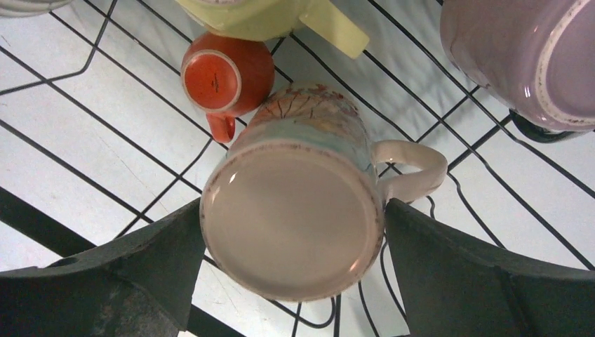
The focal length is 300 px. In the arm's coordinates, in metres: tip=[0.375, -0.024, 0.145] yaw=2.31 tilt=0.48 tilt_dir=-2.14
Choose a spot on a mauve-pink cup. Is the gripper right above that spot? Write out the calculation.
Mauve-pink cup: at (526, 56)
Going straight down, the gripper lands at: (296, 203)
Error right in the picture ≈ 0.095 m
Error up in the picture ≈ 0.069 m
Picture right, in the arm's axes = (cos(yaw), sin(yaw)) = (cos(2.31), sin(2.31)) = (-0.674, 0.739)
Picture up, in the arm's axes = (-sin(yaw), cos(yaw)) = (-0.739, -0.674)
Move = error right × picture right + error up × picture up = 0.095 × (-0.674, 0.739) + 0.069 × (-0.739, -0.674) = (-0.115, 0.024) m
New position = tip + move = (0.375, -0.024) + (-0.115, 0.024) = (0.260, 0.000) m
Distance to move = √((-0.115)² + 0.024²) = 0.117 m
Lined up (within 0.02 m)? 0.117 ≥ 0.02, so no
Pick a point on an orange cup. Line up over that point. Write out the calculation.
Orange cup: at (226, 74)
Going straight down, the gripper lands at: (296, 203)
Error right in the picture ≈ -0.052 m
Error up in the picture ≈ 0.053 m
Picture right, in the arm's axes = (cos(yaw), sin(yaw)) = (cos(2.31), sin(2.31)) = (-0.674, 0.739)
Picture up, in the arm's axes = (-sin(yaw), cos(yaw)) = (-0.739, -0.674)
Move = error right × picture right + error up × picture up = -0.052 × (-0.674, 0.739) + 0.053 × (-0.739, -0.674) = (-0.004, -0.074) m
New position = tip + move = (0.375, -0.024) + (-0.004, -0.074) = (0.371, -0.098) m
Distance to move = √((-0.004)² + (-0.074)²) = 0.074 m
Lined up before moving (within 0.02 m)? 0.074 ≥ 0.02, so no
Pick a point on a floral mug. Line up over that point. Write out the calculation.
Floral mug: at (295, 203)
Going straight down, the gripper lands at: (296, 203)
Error right in the picture ≈ 0.003 m
Error up in the picture ≈ 0.017 m
Picture right, in the arm's axes = (cos(yaw), sin(yaw)) = (cos(2.31), sin(2.31)) = (-0.674, 0.739)
Picture up, in the arm's axes = (-sin(yaw), cos(yaw)) = (-0.739, -0.674)
Move = error right × picture right + error up × picture up = 0.003 × (-0.674, 0.739) + 0.017 × (-0.739, -0.674) = (-0.015, -0.009) m
New position = tip + move = (0.375, -0.024) + (-0.015, -0.009) = (0.360, -0.033) m
Distance to move = √((-0.015)² + (-0.009)²) = 0.017 m
Lined up before moving (within 0.02 m)? 0.017 < 0.02, so yes
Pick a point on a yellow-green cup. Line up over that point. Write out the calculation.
Yellow-green cup: at (266, 13)
Going straight down, the gripper lands at: (296, 203)
Error right in the picture ≈ -0.015 m
Error up in the picture ≈ 0.084 m
Picture right, in the arm's axes = (cos(yaw), sin(yaw)) = (cos(2.31), sin(2.31)) = (-0.674, 0.739)
Picture up, in the arm's axes = (-sin(yaw), cos(yaw)) = (-0.739, -0.674)
Move = error right × picture right + error up × picture up = -0.015 × (-0.674, 0.739) + 0.084 × (-0.739, -0.674) = (-0.052, -0.068) m
New position = tip + move = (0.375, -0.024) + (-0.052, -0.068) = (0.323, -0.092) m
Distance to move = √((-0.052)² + (-0.068)²) = 0.086 m
Lined up before moving (within 0.02 m)? 0.086 ≥ 0.02, so no
